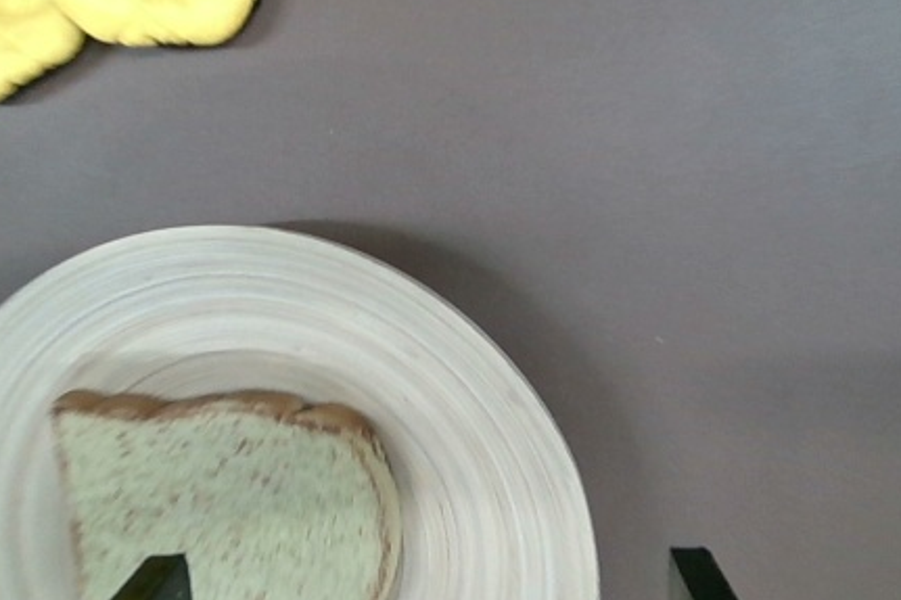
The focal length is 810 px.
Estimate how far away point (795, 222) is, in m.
0.34
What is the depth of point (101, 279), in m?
0.33
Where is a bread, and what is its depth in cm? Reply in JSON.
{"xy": [218, 511], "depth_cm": 34.4}
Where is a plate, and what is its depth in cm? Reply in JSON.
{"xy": [488, 458], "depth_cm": 32.9}
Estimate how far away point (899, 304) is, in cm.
33.8
